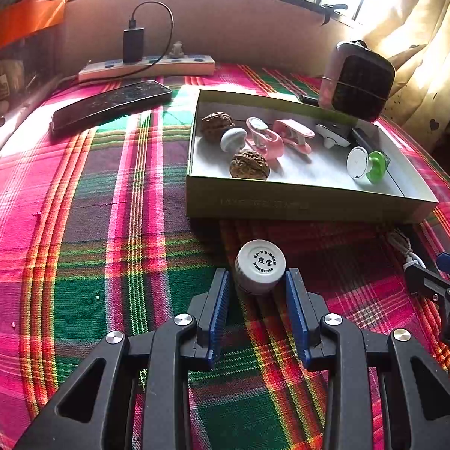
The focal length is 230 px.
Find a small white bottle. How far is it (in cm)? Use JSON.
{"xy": [260, 267], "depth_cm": 11.9}
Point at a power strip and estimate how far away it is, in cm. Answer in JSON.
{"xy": [172, 68], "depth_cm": 32.4}
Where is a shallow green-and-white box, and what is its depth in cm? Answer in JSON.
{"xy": [294, 204], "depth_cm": 15.4}
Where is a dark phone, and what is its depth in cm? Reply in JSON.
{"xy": [110, 103], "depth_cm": 21.3}
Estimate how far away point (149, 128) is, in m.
0.21
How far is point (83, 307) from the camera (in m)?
0.10
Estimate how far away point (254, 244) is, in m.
0.13
